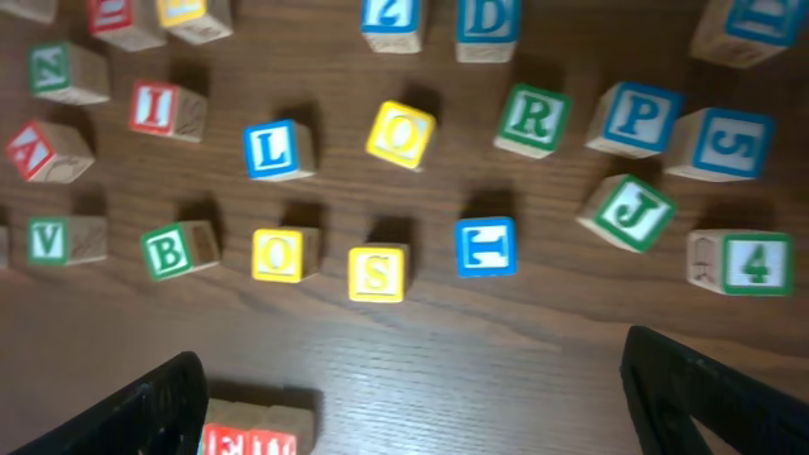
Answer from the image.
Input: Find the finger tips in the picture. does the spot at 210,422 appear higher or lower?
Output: lower
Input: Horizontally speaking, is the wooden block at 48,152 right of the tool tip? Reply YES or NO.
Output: NO
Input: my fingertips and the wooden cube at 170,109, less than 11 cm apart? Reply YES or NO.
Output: NO
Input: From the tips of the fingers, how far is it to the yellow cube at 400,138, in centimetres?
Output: 15.2 cm
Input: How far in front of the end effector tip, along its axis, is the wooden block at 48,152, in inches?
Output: 7.2 in
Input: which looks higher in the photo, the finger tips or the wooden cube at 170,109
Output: the wooden cube at 170,109
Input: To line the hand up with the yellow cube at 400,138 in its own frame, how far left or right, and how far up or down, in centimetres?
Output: left by 0.1 cm; up by 2.2 cm
